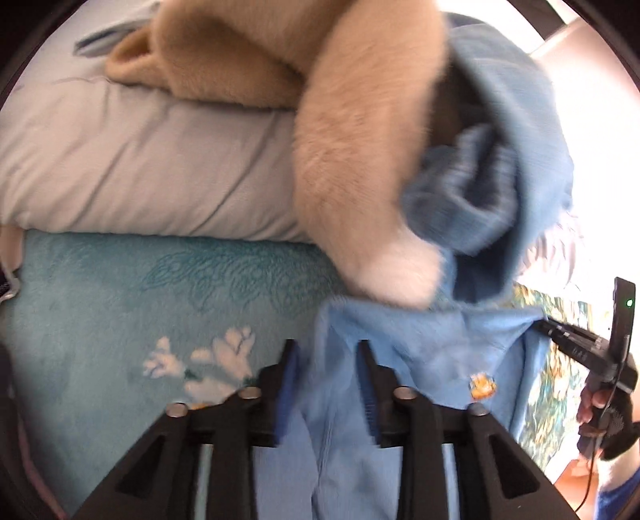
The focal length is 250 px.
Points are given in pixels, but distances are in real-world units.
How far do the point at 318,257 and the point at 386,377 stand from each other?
4.61 inches

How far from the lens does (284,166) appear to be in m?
0.150

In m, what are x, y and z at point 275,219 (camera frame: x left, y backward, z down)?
(0.033, -0.167, -0.040)

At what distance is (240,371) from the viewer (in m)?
0.147

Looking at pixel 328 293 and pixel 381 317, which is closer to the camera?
pixel 381 317

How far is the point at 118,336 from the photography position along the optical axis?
0.402 feet

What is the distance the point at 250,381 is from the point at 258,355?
1.9cm

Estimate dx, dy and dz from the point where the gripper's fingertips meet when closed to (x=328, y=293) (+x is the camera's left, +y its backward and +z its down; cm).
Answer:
(-0.4, -5.0, -2.3)

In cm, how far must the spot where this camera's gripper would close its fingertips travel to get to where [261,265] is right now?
7.2

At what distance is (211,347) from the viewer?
0.145 meters

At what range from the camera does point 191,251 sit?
0.155 m

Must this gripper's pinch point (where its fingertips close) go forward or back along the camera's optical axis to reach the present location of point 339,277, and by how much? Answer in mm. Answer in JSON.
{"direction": "forward", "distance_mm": 55}

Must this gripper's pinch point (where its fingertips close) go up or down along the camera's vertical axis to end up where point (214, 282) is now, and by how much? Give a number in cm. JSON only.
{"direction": "up", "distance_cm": 3.1}

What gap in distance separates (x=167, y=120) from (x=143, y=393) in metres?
0.188

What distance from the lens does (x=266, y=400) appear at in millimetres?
72

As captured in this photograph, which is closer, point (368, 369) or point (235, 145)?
point (368, 369)

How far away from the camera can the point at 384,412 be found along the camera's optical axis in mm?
67

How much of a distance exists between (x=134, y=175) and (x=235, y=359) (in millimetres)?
145

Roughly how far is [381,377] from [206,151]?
0.162 m

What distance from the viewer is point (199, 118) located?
12.5 cm

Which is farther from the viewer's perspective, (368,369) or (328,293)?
(328,293)

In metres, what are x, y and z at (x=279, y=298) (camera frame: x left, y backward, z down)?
(0.030, -0.168, 0.015)

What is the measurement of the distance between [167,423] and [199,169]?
0.472ft

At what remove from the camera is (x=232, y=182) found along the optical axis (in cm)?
14.3

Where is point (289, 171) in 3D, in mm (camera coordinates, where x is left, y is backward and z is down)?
(23, -152, -71)
